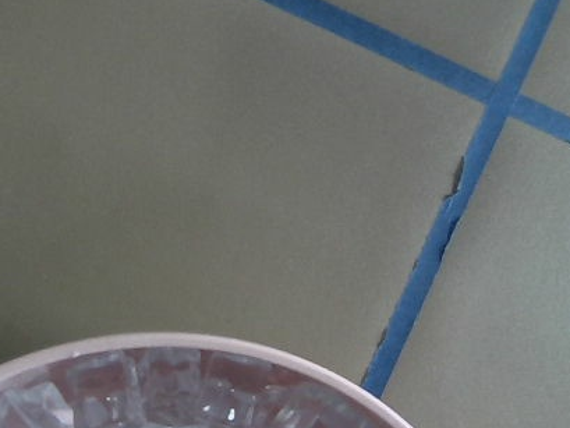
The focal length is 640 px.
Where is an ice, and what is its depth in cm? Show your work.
Position in the image: (169, 372)
Endpoints: (140, 386), (198, 386)
Size in pixels = 198 - 140 = 58 px
Physical size ≈ 2.0 cm
Depth = focal length · physical size / size in pixels = 640 · 2.0 / 58 = 22.1 cm
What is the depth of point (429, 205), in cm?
27.2
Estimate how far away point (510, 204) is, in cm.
27.4
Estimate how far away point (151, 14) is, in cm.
25.7
